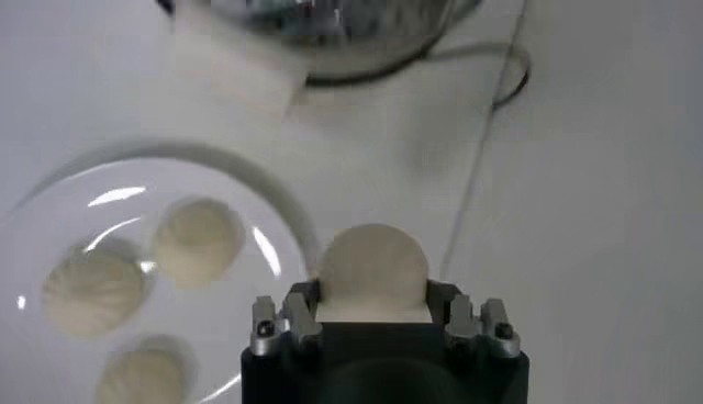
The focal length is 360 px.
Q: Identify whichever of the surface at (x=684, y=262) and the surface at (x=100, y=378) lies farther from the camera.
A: The surface at (x=684, y=262), I'd say.
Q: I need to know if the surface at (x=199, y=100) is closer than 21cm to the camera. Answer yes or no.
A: no
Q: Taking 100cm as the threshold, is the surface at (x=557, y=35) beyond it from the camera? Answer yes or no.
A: no
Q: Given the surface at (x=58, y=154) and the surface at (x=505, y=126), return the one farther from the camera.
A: The surface at (x=505, y=126), by depth.
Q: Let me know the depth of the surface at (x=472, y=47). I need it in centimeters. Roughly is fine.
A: That's 55cm.
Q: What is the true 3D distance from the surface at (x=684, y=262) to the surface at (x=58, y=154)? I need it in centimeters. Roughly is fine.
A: Roughly 94cm in a straight line.
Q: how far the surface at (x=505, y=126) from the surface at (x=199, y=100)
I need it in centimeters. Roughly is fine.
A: Estimated: 42cm.
